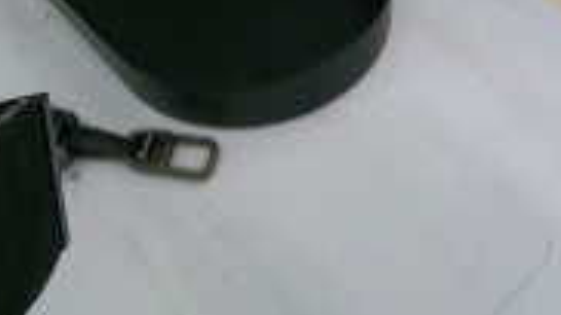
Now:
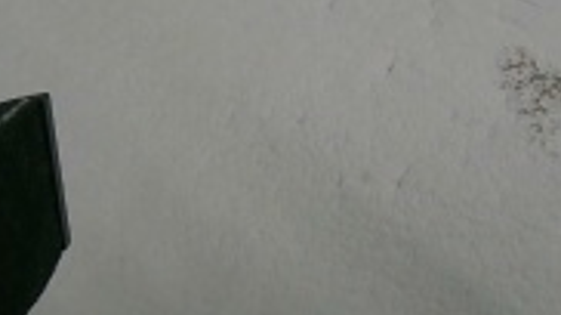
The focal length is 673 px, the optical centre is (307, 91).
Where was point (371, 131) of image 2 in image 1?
out of view
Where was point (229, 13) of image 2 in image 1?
out of view
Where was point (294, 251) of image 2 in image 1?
out of view
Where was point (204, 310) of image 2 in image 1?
out of view
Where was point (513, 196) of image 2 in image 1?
out of view
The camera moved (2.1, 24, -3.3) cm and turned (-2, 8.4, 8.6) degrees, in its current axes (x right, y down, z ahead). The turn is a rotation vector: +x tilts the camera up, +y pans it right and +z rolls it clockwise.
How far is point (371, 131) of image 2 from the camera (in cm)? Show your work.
Match in image 1: out of view, so can't triangulate
Depth ≈ 16.4 cm
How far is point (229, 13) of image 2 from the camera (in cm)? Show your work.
Match in image 1: out of view, so can't triangulate
Depth ≈ 18.9 cm
